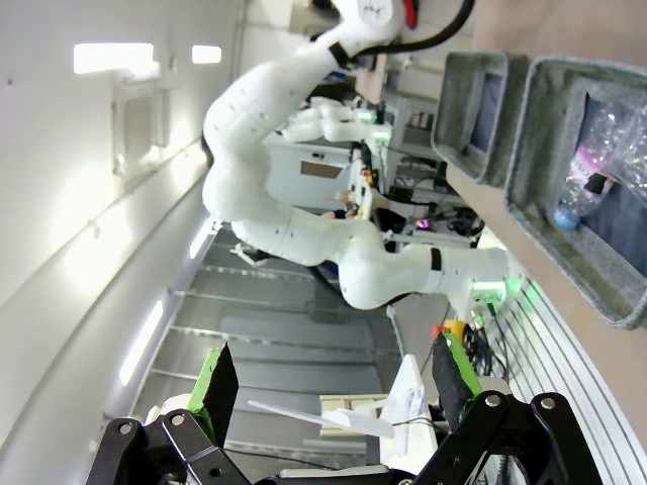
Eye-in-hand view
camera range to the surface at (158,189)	122 in
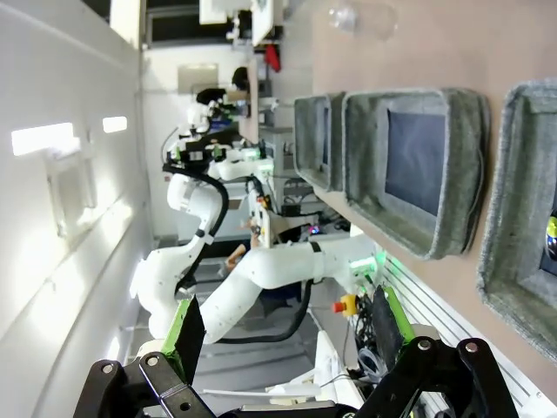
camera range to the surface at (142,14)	187 in
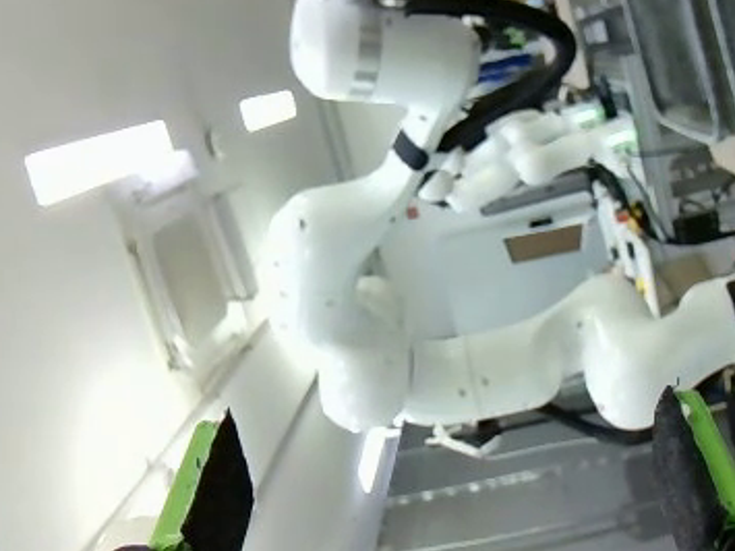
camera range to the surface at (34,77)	96 in
